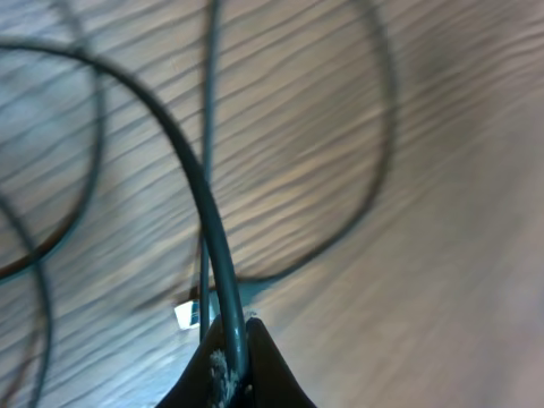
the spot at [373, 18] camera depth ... 231 millimetres
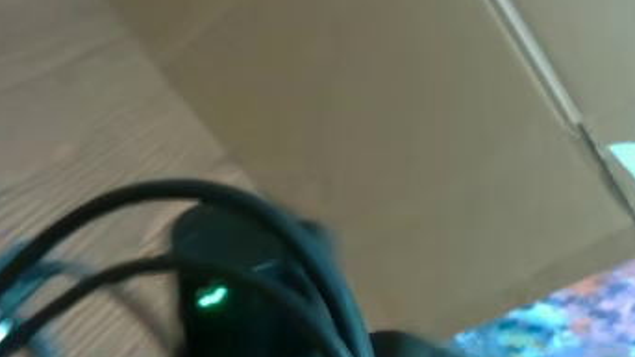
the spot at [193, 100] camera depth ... 886 millimetres
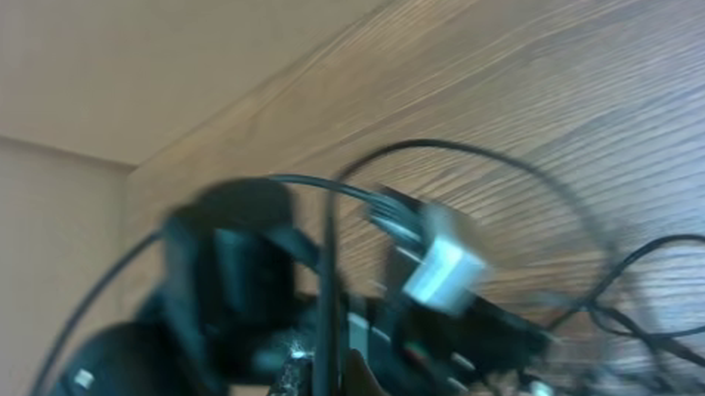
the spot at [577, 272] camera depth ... 439 millimetres
